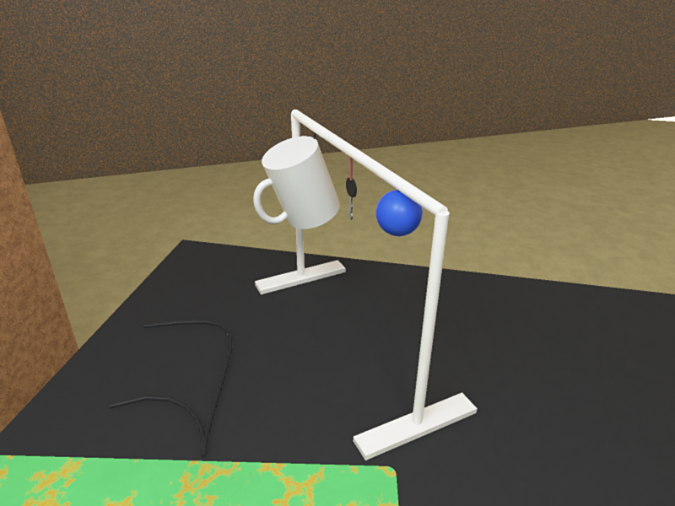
**Question:** Find how much deeper the mug seen at (298, 184) is than the surface at (389, 201) in this image. Report lengths in mm. Reply in plain English.
**Answer:** With the surface at (389, 201) set to zero depth, the mug seen at (298, 184) sits at 157 millimeters.

**Question:** I want to know how far the ball seen at (398, 213) is from the camera. Report lengths in mm. Reply in plain English.
**Answer:** From the lens, the ball seen at (398, 213) is about 538 millimeters away.

**Question:** Between the surface at (438, 406) and the surface at (258, 244), which is nearer the lens? Reply in plain English.
**Answer:** Of the surface at (258, 244) and the surface at (438, 406), the one in front from the camera's view is the surface at (438, 406).

